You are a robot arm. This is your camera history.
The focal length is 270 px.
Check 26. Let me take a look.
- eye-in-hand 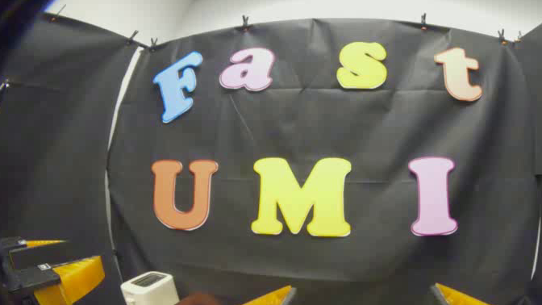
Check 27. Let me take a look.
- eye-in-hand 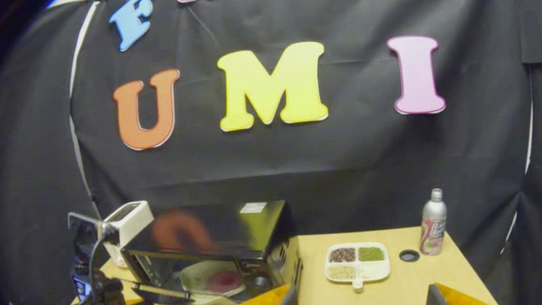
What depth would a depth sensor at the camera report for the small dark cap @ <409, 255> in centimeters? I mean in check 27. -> 53.1 cm from the camera.
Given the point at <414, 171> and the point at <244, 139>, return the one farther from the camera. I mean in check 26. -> The point at <244, 139>, it's more distant.
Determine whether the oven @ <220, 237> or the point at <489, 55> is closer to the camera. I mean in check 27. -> Looks like the oven @ <220, 237>.
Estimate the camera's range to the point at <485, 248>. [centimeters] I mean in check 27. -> The point at <485, 248> sits about 66.4 cm away.
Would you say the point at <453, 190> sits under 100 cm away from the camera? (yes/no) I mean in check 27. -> yes
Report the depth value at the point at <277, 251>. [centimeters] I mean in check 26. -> Around 79.7 cm.
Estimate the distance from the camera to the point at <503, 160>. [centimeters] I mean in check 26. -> The point at <503, 160> sits about 62.4 cm away.
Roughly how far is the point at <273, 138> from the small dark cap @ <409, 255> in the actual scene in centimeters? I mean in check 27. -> ~53.5 cm
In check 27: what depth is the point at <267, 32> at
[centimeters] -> The point at <267, 32> sits about 74.1 cm away.
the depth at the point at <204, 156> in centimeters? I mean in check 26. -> Roughly 92.7 cm from the viewpoint.
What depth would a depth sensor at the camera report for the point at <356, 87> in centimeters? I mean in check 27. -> 69.9 cm from the camera.
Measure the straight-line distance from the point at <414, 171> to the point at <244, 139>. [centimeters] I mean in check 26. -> 59.4 cm
